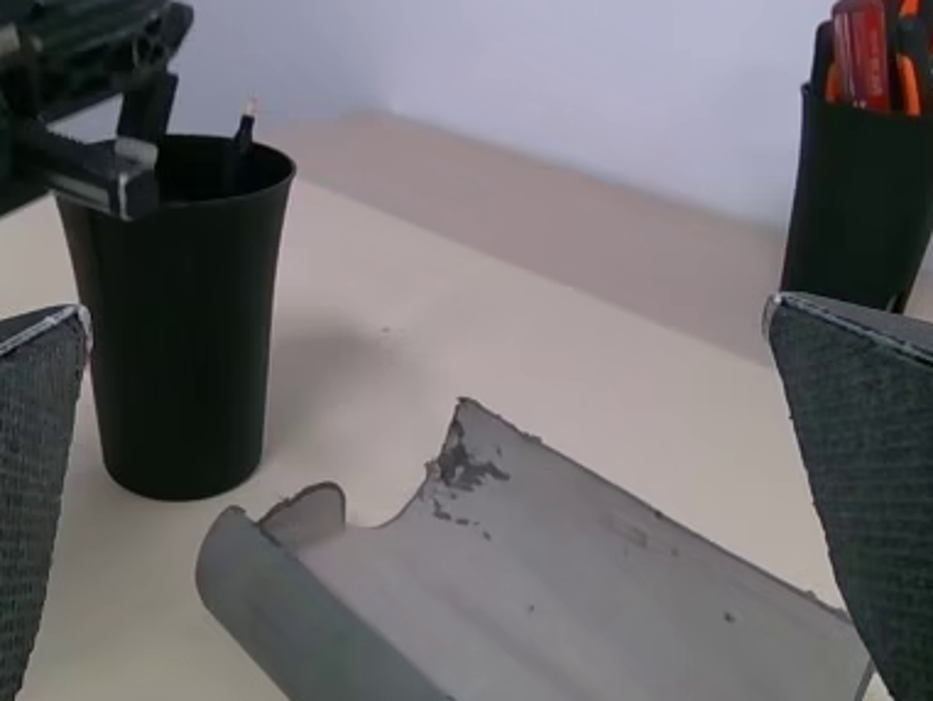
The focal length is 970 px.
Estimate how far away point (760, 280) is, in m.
0.550
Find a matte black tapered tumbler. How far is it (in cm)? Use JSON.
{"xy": [179, 310], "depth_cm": 30.9}
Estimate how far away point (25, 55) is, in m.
0.233
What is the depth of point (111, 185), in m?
0.237
